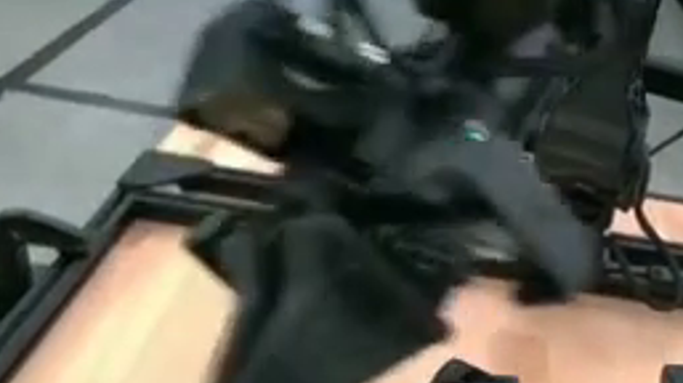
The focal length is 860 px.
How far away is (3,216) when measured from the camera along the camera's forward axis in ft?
2.227

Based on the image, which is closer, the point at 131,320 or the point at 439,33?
the point at 439,33

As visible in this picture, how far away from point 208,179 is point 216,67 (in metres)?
0.503

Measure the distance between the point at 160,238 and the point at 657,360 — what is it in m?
0.406

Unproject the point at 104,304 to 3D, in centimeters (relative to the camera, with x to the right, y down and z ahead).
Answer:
(-16.5, 8.2, 65.3)

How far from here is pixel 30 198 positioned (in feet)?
7.779

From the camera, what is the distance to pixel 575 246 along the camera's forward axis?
23.7 centimetres

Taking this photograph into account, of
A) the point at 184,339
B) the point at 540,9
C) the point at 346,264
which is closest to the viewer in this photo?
the point at 346,264

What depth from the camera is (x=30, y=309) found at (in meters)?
0.622

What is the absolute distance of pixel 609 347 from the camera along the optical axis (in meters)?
0.639

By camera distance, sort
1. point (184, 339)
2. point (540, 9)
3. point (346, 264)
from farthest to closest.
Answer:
point (184, 339), point (540, 9), point (346, 264)

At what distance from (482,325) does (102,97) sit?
241.1 centimetres

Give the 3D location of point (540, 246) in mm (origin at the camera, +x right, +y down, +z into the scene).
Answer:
(54, 15, 228)

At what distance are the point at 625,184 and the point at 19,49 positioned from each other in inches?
111.08

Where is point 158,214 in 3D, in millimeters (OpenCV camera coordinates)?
(-145, 20, 744)

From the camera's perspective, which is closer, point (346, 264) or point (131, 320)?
point (346, 264)

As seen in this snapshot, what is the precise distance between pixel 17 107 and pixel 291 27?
266.7 centimetres

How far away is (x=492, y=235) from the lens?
23.1 cm

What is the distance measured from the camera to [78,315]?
2.108 feet

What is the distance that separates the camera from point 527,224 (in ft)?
0.744

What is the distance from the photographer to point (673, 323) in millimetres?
666

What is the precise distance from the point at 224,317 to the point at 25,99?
7.783ft
